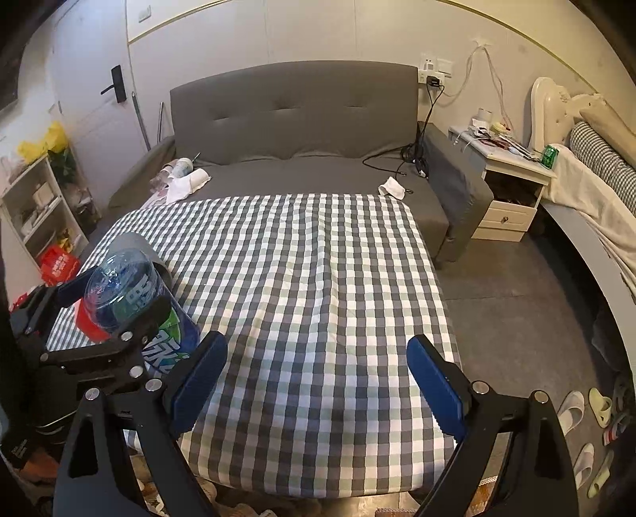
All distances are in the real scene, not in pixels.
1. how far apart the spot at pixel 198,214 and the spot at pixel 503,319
My estimate is 1057 mm.
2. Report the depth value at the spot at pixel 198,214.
Approximately 379 mm.
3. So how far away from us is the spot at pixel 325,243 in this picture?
About 299 mm.
